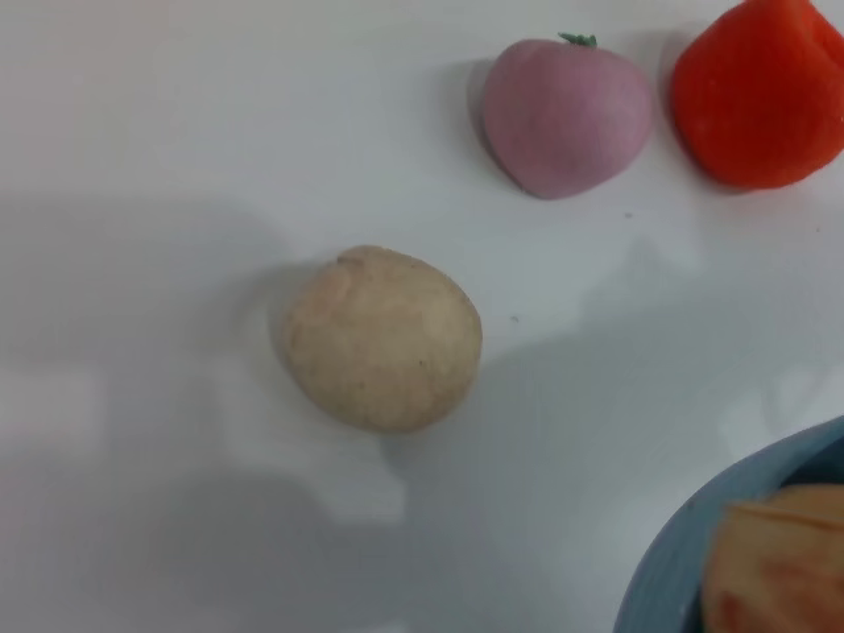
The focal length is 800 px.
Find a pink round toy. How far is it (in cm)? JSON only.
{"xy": [567, 106], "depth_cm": 28.7}
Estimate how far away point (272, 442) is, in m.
0.253
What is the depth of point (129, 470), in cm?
23.5
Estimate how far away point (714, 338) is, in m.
0.337
